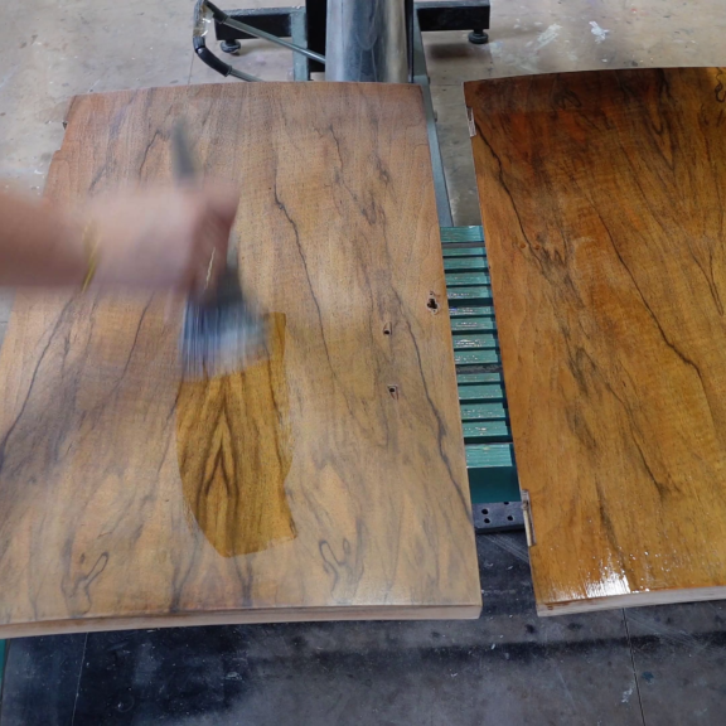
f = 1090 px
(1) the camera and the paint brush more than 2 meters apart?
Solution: nope
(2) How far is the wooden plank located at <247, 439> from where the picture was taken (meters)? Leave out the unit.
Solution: 0.889
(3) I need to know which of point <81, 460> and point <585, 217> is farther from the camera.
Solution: point <585, 217>
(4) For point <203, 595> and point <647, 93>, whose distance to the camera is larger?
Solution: point <647, 93>
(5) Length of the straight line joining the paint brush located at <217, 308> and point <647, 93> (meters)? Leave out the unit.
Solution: 0.548
